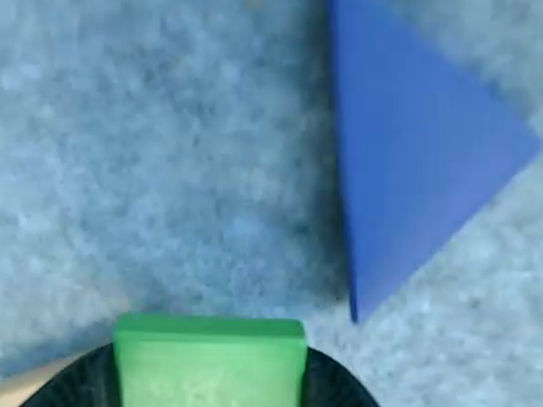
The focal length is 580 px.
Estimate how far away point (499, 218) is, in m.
0.115
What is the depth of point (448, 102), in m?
0.101
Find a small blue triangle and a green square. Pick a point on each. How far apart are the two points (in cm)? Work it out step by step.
Small blue triangle: pixel (429, 144), depth ≈ 10.3 cm
Green square: pixel (209, 385), depth ≈ 11.2 cm
Difference in the image plane ≈ 5.9 cm
Depth difference = 11.2 - 10.3 = 0.9 cm
Total distance = sqrt(difference in the image plane^2 + depth difference^2) = sqrt(5.9^2 + 0.9^2) = 6.0 cm
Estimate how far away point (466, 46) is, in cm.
10.3
